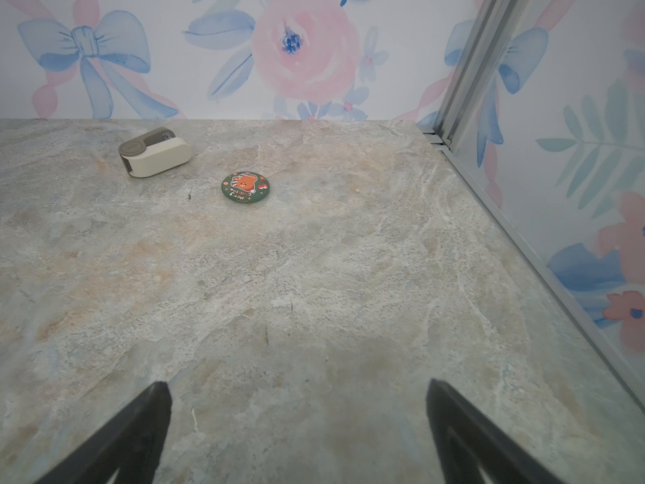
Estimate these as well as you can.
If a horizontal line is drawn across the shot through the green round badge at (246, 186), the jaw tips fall below it.
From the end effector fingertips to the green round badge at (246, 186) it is 22 centimetres.
